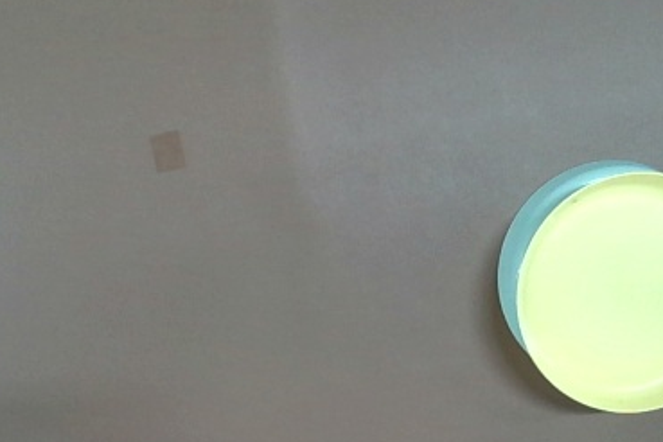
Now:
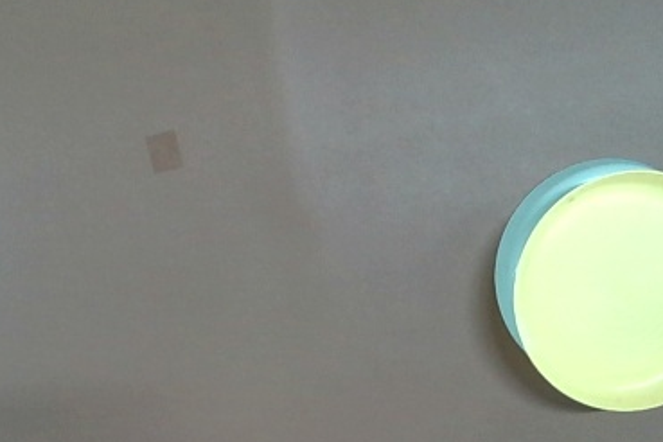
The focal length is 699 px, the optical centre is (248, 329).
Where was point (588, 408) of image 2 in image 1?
[590, 410]
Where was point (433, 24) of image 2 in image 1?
[437, 25]
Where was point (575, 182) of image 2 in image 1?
[578, 183]
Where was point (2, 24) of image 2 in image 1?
[6, 23]
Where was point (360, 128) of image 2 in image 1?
[363, 129]
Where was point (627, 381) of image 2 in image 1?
[630, 383]
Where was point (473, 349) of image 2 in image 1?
[475, 350]
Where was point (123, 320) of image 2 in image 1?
[125, 320]
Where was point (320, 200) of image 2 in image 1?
[323, 200]
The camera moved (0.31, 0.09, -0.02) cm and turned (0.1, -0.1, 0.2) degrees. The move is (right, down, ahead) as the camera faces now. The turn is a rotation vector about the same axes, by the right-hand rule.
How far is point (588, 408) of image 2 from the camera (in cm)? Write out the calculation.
In image 1: (590, 410)
Lens distortion: small
Corrected for the turn = (590, 410) rotated by (-0.1, 0.1, -0.2) degrees = (592, 410)
Disparity in x = 592 - 588 = 4 px, too small to triangulate
Depth by eye ≈ 57.6 cm
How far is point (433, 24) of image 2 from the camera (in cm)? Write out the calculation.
In image 1: (437, 25)
Lens distortion: small
Corrected for the turn = (437, 25) rotated by (-0.1, 0.1, -0.2) degrees = (437, 26)
Disparity in x = 437 - 433 = 4 px, too small to triangulate
Depth by eye ≈ 54.2 cm
